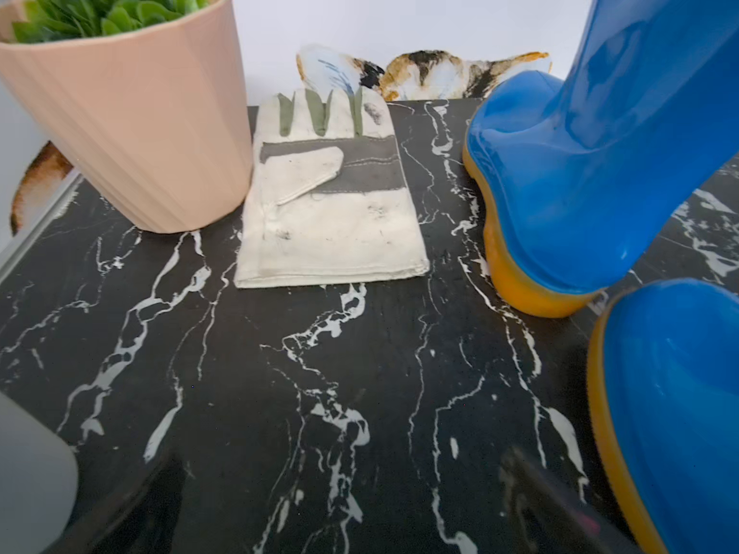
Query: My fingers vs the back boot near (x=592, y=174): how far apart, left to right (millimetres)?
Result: 107 mm to the right
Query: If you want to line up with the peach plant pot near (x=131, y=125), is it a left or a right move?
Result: left
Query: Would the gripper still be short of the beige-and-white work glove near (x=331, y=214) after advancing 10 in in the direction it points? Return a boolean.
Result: false
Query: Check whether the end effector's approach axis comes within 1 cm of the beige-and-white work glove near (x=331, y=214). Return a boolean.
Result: false
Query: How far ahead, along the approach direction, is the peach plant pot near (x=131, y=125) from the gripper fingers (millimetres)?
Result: 129 mm
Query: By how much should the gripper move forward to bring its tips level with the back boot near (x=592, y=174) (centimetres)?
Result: 8.0 cm
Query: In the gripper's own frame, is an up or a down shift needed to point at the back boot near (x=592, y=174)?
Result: up
